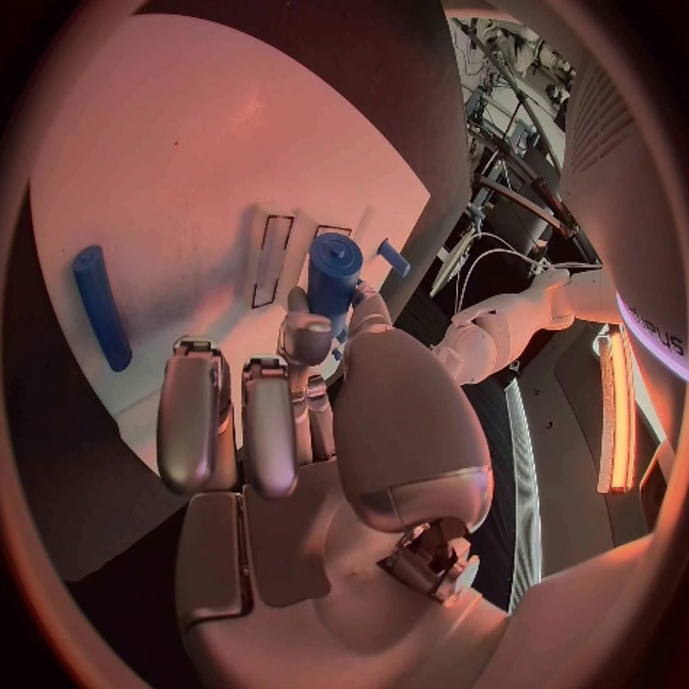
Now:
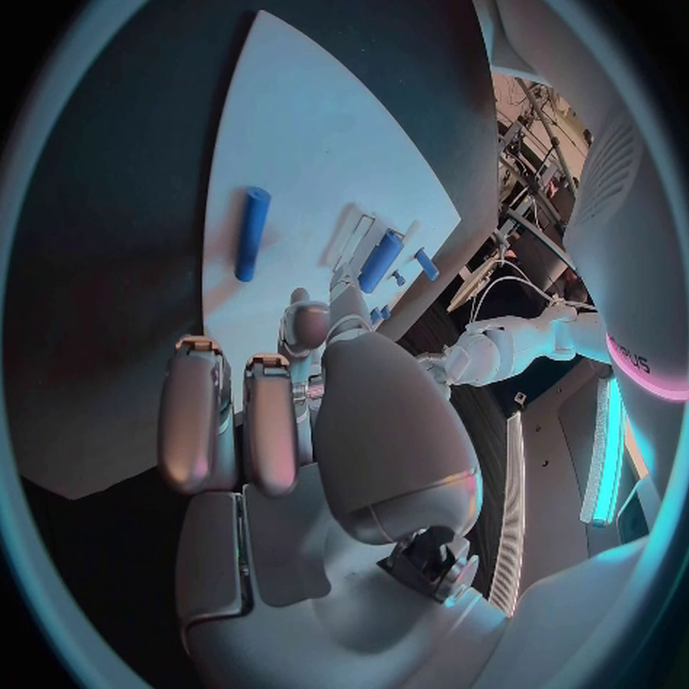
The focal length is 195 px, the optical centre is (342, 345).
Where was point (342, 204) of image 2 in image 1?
[239, 210]
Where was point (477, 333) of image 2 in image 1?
[466, 324]
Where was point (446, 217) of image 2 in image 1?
[412, 196]
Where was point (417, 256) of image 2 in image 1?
[381, 251]
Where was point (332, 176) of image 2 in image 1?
[201, 176]
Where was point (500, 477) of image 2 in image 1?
[506, 449]
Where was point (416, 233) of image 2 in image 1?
[371, 222]
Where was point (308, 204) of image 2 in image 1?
[178, 231]
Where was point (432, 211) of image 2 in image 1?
[391, 190]
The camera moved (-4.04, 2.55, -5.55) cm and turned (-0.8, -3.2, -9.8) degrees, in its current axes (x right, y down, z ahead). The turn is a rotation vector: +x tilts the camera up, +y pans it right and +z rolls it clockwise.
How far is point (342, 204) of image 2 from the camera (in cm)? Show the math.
Same point in image 1: (239, 210)
Lens distortion: too large to triangulate
Estimated depth ≈ 14.1 cm
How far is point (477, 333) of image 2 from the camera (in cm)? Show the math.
Same point in image 1: (466, 324)
Lens distortion: too large to triangulate
Estimated depth ≈ 35.1 cm
